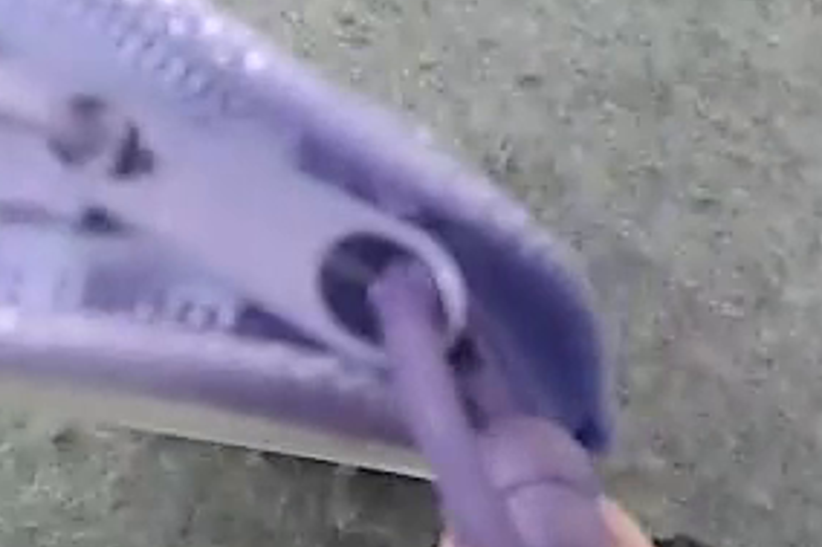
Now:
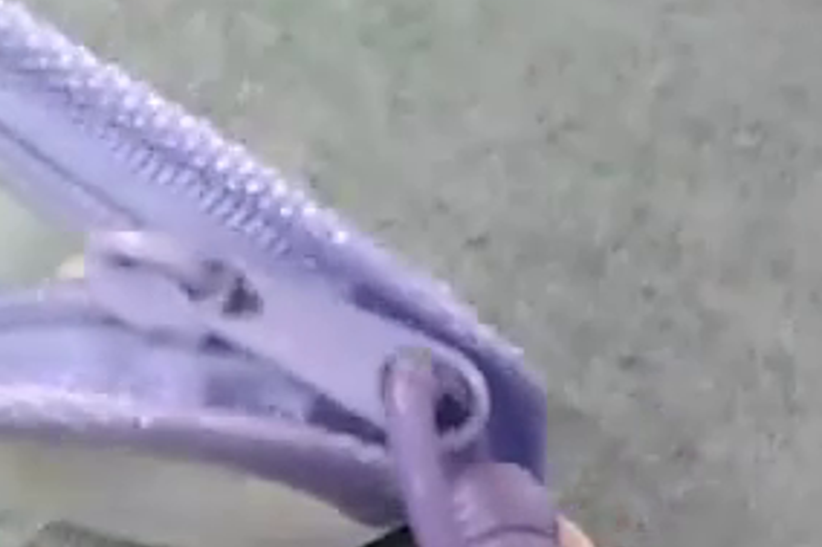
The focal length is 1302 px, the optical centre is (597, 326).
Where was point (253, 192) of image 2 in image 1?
moved
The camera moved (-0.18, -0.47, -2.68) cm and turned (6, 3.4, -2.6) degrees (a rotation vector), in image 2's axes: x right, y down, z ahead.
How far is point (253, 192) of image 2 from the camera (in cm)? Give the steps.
In image 1: it moved, so can't triangulate
Estimated depth ≈ 10.8 cm
